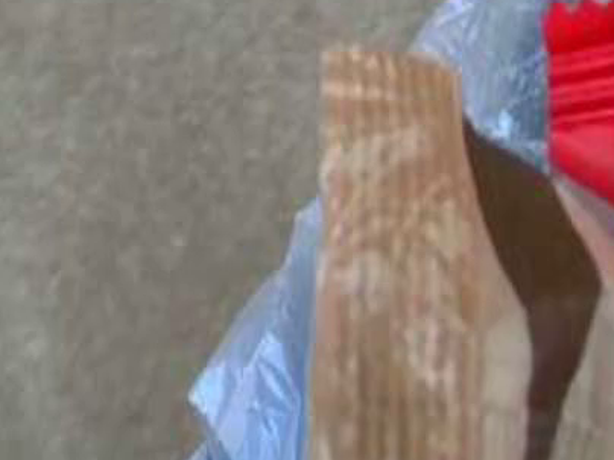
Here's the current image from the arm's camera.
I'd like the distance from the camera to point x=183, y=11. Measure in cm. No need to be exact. around 48 centimeters
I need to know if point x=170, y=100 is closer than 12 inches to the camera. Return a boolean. false
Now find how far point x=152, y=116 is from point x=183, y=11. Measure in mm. around 60 millimeters
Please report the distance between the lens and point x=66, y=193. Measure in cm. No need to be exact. around 43 centimeters
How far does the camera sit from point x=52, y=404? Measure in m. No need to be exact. around 0.38 meters
